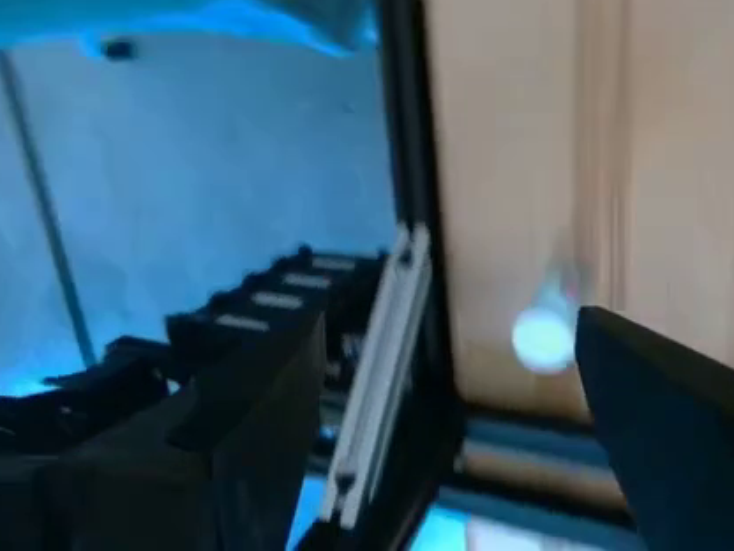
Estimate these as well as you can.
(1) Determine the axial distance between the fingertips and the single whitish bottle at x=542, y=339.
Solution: 4.7 inches
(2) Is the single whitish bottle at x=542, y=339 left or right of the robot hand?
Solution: Right
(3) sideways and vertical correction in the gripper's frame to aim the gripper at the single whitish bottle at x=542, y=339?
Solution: Right 1.8 inches / down 3.0 inches
